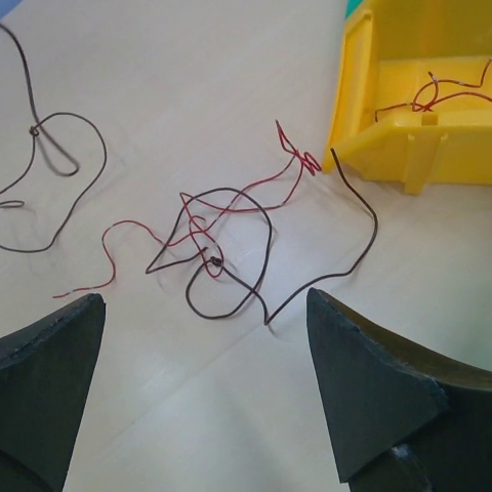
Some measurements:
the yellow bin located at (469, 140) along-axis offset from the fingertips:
86 millimetres
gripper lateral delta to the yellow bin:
Right 130 millimetres
